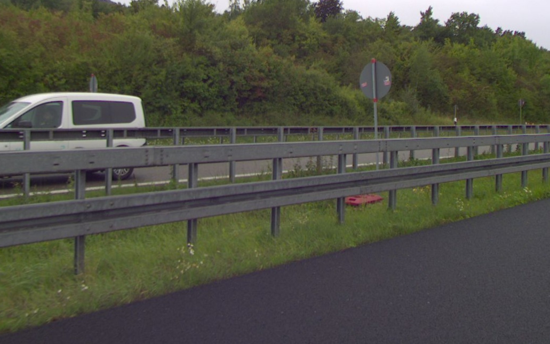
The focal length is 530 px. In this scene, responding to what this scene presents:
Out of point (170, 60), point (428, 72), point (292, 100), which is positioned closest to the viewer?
point (170, 60)

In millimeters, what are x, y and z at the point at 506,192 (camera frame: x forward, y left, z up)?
(10955, -4557, -351)

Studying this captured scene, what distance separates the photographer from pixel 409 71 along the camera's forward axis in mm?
69864

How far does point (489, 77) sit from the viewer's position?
253 feet

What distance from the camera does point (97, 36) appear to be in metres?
24.5

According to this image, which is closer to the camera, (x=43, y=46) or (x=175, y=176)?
(x=175, y=176)

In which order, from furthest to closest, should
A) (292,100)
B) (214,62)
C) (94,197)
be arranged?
(292,100) → (214,62) → (94,197)

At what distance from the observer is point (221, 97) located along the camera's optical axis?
27.2m

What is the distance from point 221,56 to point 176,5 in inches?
141

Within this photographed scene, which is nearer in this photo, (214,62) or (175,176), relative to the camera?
(175,176)

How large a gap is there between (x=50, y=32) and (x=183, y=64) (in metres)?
6.91

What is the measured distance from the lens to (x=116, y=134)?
344 inches

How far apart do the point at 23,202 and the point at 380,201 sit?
6.15 m

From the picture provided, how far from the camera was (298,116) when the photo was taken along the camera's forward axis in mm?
31538

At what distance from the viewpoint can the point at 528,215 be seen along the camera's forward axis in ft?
28.4

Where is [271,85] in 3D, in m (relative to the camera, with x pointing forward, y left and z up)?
(29.48, 0.23, 4.67)

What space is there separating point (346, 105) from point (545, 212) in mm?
26455

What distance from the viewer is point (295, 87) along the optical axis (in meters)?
31.4

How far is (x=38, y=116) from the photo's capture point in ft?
31.6

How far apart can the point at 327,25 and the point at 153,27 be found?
5077 cm

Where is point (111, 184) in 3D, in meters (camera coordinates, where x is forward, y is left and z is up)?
(10.07, 3.15, -0.23)

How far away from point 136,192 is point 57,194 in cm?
127

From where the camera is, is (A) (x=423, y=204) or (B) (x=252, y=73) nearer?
(A) (x=423, y=204)
